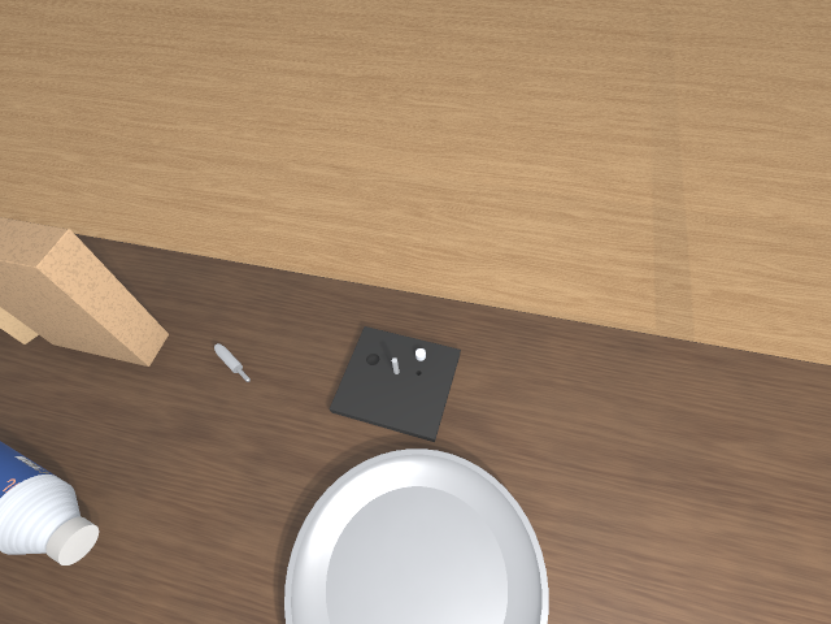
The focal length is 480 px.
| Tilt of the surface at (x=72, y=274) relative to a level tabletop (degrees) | 90 degrees |
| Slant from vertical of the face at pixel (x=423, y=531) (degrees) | 90 degrees |
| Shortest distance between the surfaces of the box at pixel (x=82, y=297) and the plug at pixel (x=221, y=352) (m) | 0.06 meters |
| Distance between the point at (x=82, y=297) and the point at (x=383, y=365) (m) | 0.25 meters |
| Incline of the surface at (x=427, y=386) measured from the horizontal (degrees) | 0 degrees |
